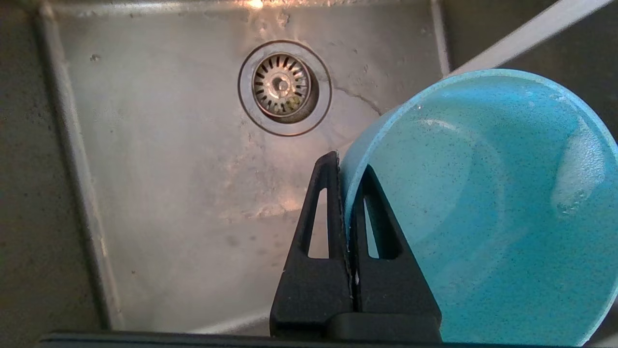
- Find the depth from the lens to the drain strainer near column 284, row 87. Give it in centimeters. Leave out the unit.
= 39.1
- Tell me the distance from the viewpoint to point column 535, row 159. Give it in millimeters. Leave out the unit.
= 168
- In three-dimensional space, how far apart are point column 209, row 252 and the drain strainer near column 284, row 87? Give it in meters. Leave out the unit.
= 0.223
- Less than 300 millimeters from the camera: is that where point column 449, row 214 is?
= yes
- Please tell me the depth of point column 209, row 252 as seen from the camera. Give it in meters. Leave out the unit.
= 0.370
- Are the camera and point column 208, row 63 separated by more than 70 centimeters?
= no
